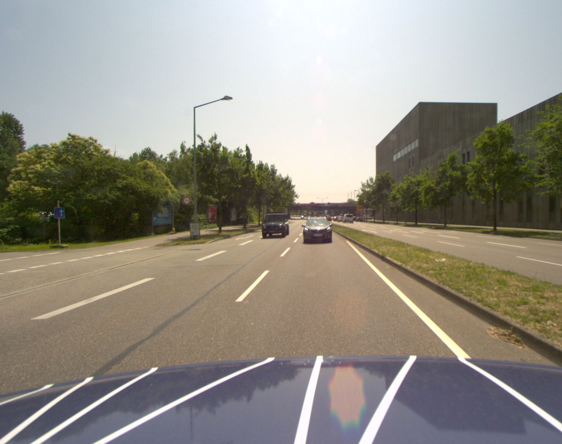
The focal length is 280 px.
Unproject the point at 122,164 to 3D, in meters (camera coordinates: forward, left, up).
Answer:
(25.04, 12.83, 4.82)

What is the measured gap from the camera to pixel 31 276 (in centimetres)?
1017

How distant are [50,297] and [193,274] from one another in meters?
3.20

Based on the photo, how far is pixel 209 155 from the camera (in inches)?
929

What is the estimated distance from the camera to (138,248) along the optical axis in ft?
58.8

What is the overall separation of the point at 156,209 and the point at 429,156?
4984cm

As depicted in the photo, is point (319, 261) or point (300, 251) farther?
point (300, 251)

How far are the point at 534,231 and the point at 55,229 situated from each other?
3975cm

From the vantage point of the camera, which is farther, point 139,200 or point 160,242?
point 139,200

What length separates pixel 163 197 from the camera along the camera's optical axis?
28.6 metres

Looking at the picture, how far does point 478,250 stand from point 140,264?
14.7 meters

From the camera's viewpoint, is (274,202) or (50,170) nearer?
(50,170)

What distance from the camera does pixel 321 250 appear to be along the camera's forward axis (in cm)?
1324

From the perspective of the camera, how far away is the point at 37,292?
780cm

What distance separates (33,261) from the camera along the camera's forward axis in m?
13.8

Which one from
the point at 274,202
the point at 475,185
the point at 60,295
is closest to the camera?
the point at 60,295

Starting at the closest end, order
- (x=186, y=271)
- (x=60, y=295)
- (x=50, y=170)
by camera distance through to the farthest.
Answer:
(x=60, y=295) → (x=186, y=271) → (x=50, y=170)

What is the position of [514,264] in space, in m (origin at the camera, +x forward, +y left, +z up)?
(7.87, -7.55, -1.37)

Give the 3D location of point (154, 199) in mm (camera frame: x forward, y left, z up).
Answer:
(28393, 11761, 2121)

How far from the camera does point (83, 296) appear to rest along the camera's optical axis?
7.22m

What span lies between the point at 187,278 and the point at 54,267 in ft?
21.3

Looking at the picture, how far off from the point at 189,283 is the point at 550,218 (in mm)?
34310

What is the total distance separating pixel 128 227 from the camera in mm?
27676
